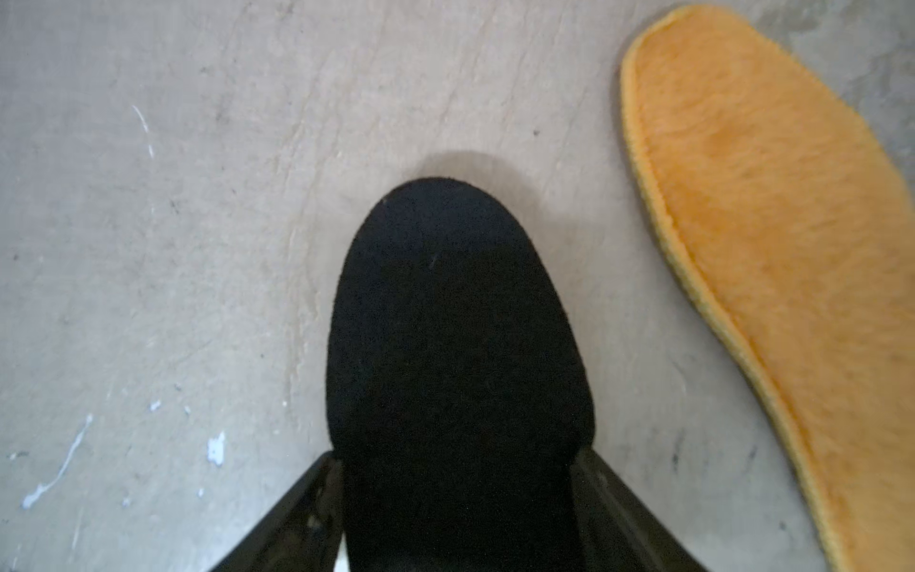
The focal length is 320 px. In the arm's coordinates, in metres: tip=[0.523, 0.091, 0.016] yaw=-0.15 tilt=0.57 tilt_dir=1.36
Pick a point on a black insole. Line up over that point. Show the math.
Black insole: at (462, 408)
Going straight down, the gripper lands at: (457, 468)
Offset right in the image ≈ 0.001 m
Offset up in the image ≈ 0.018 m
Image right, in the arm's axes = (cos(yaw), sin(yaw)) = (cos(-0.15), sin(-0.15)) = (0.989, -0.149)
Image up, in the arm's axes = (-sin(yaw), cos(yaw)) = (0.149, 0.989)
Move = offset right × image right + offset up × image up = 0.001 × (0.989, -0.149) + 0.018 × (0.149, 0.989) = (0.004, 0.018) m
New position = tip + move = (0.523, 0.091) + (0.004, 0.018) = (0.527, 0.109) m
Length of the move = √(0.004² + 0.018²) = 0.018 m
Already lined up (within 0.02 m)? 0.018 < 0.02, so yes
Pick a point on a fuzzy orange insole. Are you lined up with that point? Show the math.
Fuzzy orange insole: at (777, 197)
Going straight down, the gripper lands at: (457, 468)
Offset right in the image ≈ 0.098 m
Offset up in the image ≈ 0.076 m
Image right, in the arm's axes = (cos(yaw), sin(yaw)) = (cos(-0.15), sin(-0.15)) = (0.989, -0.149)
Image up, in the arm's axes = (-sin(yaw), cos(yaw)) = (0.149, 0.989)
Move = offset right × image right + offset up × image up = 0.098 × (0.989, -0.149) + 0.076 × (0.149, 0.989) = (0.108, 0.061) m
New position = tip + move = (0.523, 0.091) + (0.108, 0.061) = (0.631, 0.152) m
Length of the move = √(0.108² + 0.061²) = 0.124 m
Lined up (within 0.02 m)? 0.124 ≥ 0.02, so no
